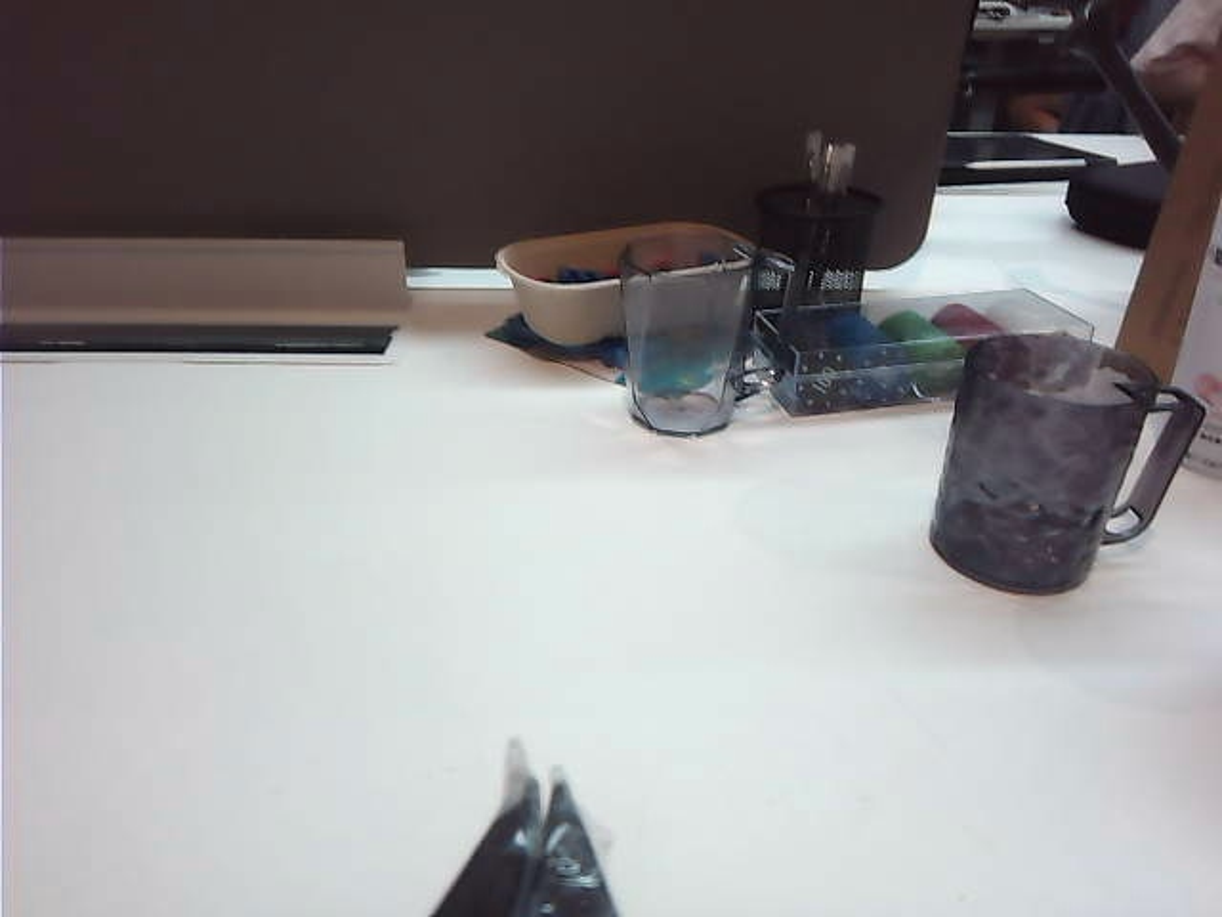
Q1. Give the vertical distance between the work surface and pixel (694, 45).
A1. 18.9 centimetres

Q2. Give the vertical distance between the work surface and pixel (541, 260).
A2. 5.0 centimetres

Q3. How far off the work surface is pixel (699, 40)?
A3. 19.2 centimetres

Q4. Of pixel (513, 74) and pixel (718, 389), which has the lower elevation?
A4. pixel (718, 389)

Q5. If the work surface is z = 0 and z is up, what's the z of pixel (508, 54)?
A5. 18.2 centimetres

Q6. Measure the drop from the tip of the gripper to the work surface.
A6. 17.1 centimetres

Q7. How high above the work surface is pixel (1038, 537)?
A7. 3.0 centimetres

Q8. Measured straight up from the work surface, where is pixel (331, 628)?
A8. 0.0 centimetres

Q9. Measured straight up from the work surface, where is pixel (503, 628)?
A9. 0.0 centimetres

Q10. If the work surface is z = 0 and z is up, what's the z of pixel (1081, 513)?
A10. 4.3 centimetres

